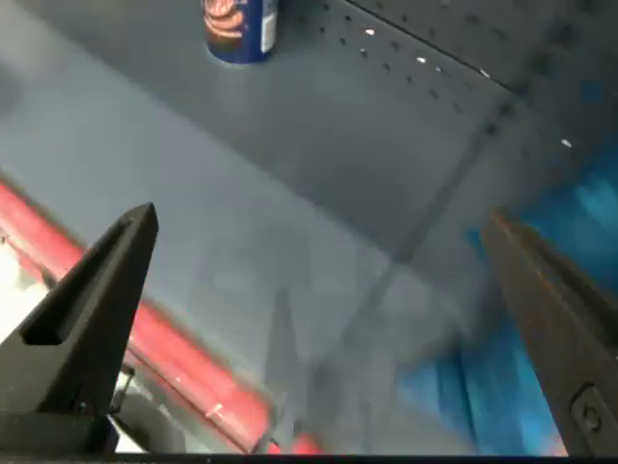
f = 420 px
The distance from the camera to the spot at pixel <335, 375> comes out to 286 millimeters.
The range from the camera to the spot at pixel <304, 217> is 338 millimeters.
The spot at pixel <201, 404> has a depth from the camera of 278 millimeters.
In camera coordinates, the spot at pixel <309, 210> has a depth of 342 millimeters.
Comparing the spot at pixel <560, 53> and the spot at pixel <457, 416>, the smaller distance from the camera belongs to the spot at pixel <457, 416>.
